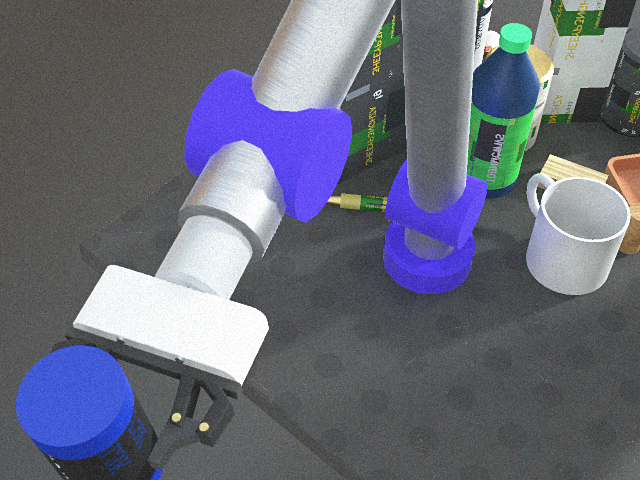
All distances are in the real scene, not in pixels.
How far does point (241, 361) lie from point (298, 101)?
0.508 feet

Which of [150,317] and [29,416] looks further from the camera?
[150,317]

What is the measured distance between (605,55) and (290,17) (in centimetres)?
60.9

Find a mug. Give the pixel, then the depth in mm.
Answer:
(579,218), 987 mm

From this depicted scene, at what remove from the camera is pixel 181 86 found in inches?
82.32

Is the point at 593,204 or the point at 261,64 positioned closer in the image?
the point at 261,64

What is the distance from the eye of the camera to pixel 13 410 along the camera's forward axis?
5.126 feet

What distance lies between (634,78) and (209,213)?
0.684m

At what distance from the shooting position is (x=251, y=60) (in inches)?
84.74

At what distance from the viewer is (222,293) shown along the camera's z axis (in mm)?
503

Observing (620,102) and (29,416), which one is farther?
(620,102)

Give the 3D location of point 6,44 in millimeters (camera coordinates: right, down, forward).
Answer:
(-721, -450, 2176)

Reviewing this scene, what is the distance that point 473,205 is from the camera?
882mm

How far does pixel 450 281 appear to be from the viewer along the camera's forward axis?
939 mm

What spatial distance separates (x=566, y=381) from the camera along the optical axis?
0.889 m

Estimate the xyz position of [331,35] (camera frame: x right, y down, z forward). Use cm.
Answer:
(0.6, -11.4, 52.9)

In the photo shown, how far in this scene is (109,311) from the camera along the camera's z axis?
495mm

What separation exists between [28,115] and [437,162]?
1433 mm
